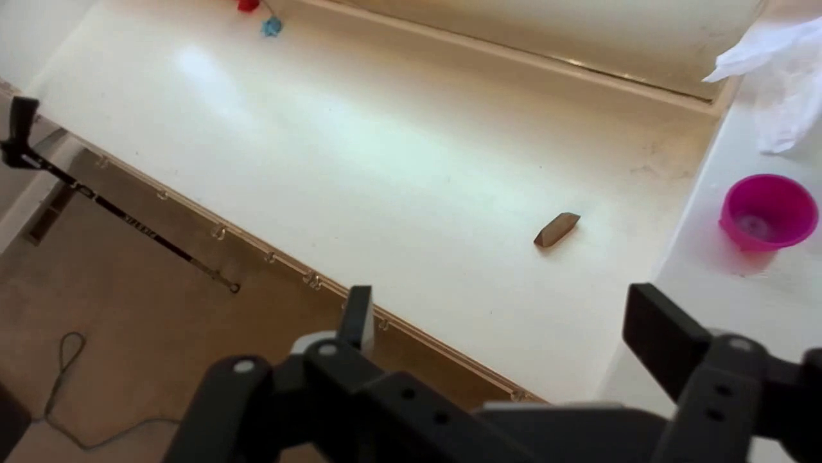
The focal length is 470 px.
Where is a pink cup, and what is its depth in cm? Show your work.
Position in the image: (768, 212)
Endpoints: (761, 174), (773, 251)
Apparent size = √((773 − 761)² + (251 − 174)²) = 78 px
True size ≈ 6.0 cm
Distance = focal length × true size ÷ apparent size = 470 × 6.0 ÷ 78 = 36.2 cm
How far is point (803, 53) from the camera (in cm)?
37.5
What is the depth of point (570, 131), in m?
0.676
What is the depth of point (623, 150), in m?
0.642
